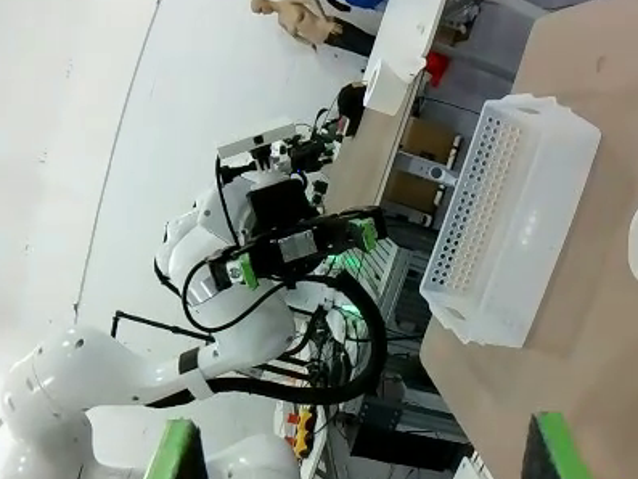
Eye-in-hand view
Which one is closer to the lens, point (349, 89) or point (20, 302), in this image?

point (349, 89)

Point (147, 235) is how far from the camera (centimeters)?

470

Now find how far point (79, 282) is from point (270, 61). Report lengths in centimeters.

243

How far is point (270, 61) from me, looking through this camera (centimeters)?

456

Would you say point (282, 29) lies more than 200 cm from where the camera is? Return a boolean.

True

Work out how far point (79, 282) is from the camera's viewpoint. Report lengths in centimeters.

468

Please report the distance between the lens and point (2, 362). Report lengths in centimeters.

427

